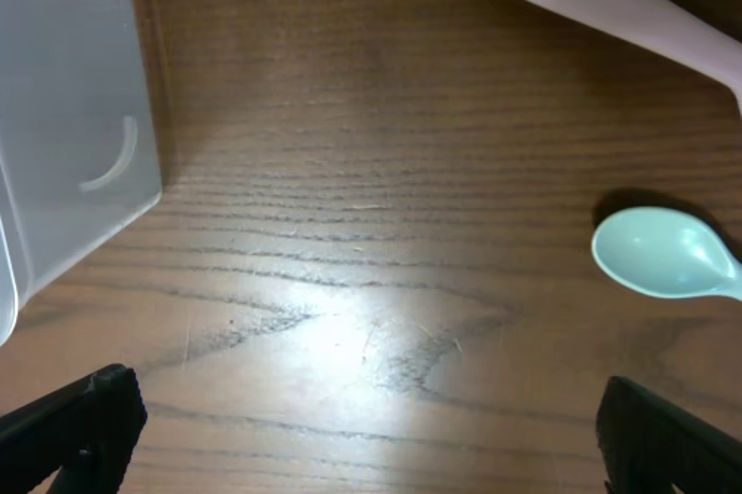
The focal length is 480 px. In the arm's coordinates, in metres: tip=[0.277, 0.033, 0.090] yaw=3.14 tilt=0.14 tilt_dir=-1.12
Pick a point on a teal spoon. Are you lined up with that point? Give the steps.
Teal spoon: at (677, 252)
Where the gripper would land: (380, 246)
Offset right in the picture ~ 0.111 m
Offset up in the picture ~ 0.003 m
Picture right, in the arm's axes = (cos(yaw), sin(yaw)) = (cos(3.14), sin(3.14)) = (-1.000, 0.002)
Picture up, in the arm's axes = (-sin(yaw), cos(yaw)) = (-0.002, -1.000)
Move = offset right * picture right + offset up * picture up = 0.111 * (-1.000, 0.002) + 0.003 * (-0.002, -1.000) = (-0.111, -0.003) m
Goal = tip + move = (0.277, 0.033) + (-0.111, -0.003) = (0.166, 0.030) m
Length of the move = sqrt((-0.111)**2 + (-0.003)**2) = 0.111 m
Lined up (within 0.02 m)? 0.111 >= 0.02, so no
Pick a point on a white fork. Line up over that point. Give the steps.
White fork: at (736, 61)
Where the gripper would land: (380, 246)
Offset right in the picture ~ 0.115 m
Offset up in the picture ~ 0.070 m
Picture right, in the arm's axes = (cos(yaw), sin(yaw)) = (cos(3.14), sin(3.14)) = (-1.000, 0.002)
Picture up, in the arm's axes = (-sin(yaw), cos(yaw)) = (-0.002, -1.000)
Move = offset right * picture right + offset up * picture up = 0.115 * (-1.000, 0.002) + 0.070 * (-0.002, -1.000) = (-0.115, -0.070) m
Goal = tip + move = (0.277, 0.033) + (-0.115, -0.070) = (0.162, -0.037) m
Length of the move = sqrt((-0.115)**2 + (-0.070)**2) = 0.135 m
Lined up before the move (within 0.02 m)? 0.135 >= 0.02, so no
